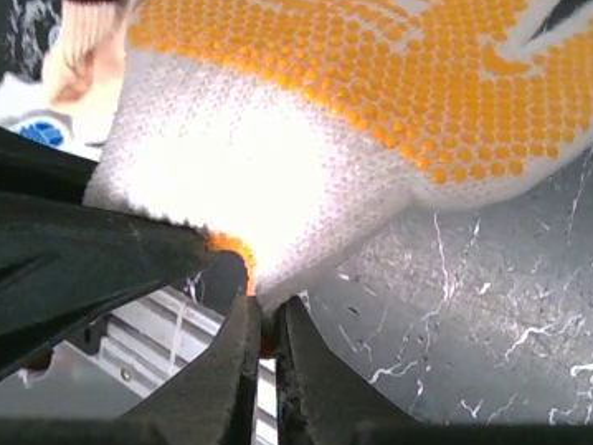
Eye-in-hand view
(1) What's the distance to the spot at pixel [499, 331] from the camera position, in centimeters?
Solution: approximately 31.6 centimeters
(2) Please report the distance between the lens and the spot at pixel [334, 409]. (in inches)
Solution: approximately 3.2 inches
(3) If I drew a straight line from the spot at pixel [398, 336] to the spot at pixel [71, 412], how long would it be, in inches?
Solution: approximately 12.3 inches
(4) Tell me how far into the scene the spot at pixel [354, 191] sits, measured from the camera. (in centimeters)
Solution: approximately 13.1 centimeters
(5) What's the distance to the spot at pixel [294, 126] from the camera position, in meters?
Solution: approximately 0.133 meters
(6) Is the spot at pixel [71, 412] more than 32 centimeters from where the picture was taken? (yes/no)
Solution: yes
